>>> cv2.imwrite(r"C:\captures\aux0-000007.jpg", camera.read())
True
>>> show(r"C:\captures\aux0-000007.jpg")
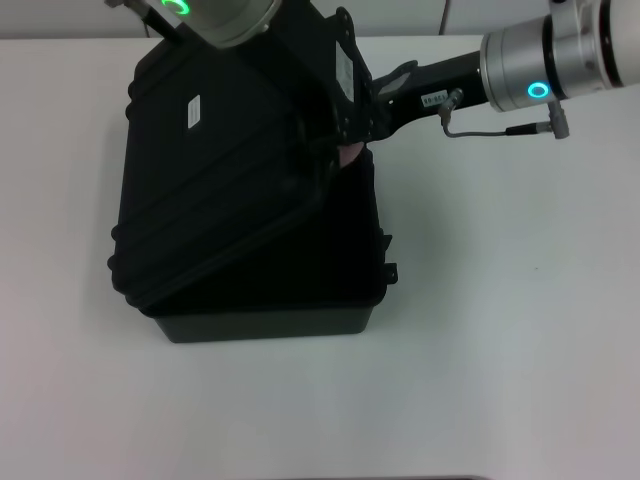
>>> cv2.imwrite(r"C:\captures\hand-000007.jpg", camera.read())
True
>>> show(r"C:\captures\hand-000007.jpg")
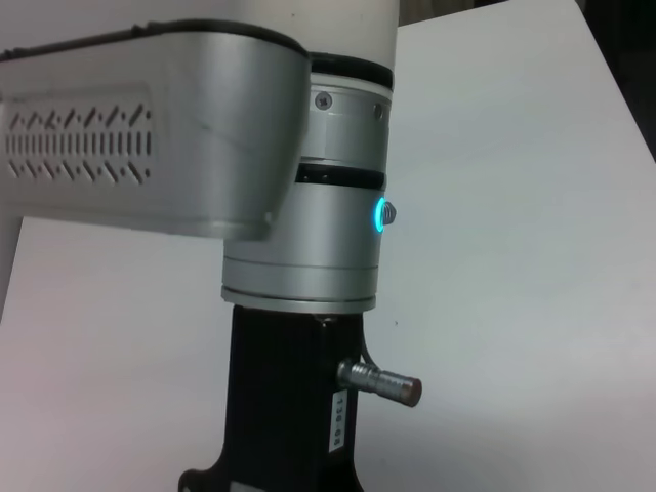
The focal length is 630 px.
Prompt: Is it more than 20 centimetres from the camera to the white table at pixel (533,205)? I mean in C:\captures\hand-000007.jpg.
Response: Yes

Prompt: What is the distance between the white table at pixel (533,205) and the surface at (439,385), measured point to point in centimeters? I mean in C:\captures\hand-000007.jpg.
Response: 16.8 centimetres

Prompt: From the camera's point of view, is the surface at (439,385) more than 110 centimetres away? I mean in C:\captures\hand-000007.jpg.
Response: No

